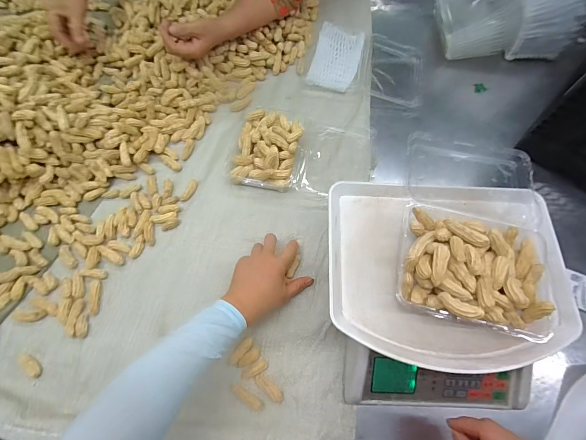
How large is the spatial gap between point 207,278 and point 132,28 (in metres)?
0.581

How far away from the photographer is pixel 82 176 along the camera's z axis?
566 millimetres

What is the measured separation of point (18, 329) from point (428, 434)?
0.626 meters

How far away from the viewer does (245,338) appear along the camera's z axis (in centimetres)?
46.2

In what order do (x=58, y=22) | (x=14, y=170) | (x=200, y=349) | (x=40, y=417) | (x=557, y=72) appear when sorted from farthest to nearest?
(x=557, y=72) > (x=58, y=22) > (x=14, y=170) > (x=40, y=417) > (x=200, y=349)

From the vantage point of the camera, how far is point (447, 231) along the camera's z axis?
0.364 m

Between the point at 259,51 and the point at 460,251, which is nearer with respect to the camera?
the point at 460,251

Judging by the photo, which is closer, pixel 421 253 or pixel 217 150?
pixel 421 253

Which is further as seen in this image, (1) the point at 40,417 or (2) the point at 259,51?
(2) the point at 259,51

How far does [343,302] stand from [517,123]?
562mm

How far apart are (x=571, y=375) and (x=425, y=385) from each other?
0.761 feet

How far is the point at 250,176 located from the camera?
0.554 meters

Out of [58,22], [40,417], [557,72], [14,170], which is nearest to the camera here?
[40,417]

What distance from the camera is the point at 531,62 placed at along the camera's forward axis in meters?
0.686

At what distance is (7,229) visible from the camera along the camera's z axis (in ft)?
1.757

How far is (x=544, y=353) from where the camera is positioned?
35.2cm

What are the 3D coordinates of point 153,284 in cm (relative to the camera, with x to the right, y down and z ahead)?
(-22.7, 10.4, 50.3)

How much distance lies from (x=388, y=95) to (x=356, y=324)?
495 mm

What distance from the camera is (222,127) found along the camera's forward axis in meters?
0.618

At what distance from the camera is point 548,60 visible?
0.676m

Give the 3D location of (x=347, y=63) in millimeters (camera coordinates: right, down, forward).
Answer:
(116, -332, 657)

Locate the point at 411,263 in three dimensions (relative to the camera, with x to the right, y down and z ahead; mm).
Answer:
(135, 50, 354)

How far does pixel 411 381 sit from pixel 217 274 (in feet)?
1.055
